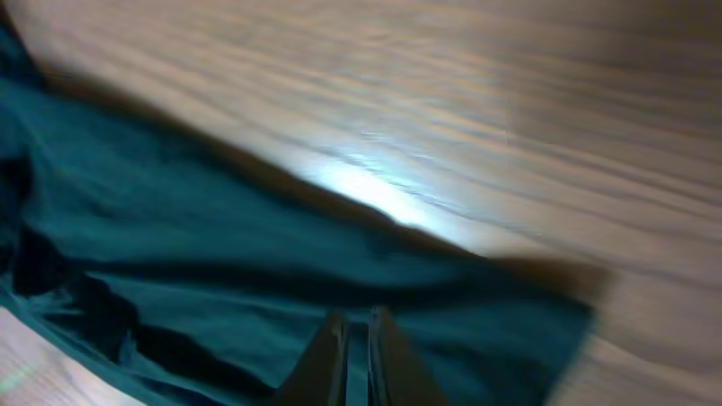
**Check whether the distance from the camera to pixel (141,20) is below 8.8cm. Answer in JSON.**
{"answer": false}

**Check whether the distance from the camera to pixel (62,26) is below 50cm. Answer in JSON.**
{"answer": true}

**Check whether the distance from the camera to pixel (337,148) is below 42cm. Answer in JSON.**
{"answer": true}

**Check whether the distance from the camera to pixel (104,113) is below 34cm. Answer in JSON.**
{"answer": true}

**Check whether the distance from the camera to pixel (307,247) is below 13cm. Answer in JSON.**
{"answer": false}

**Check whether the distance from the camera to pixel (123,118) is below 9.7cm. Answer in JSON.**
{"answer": false}

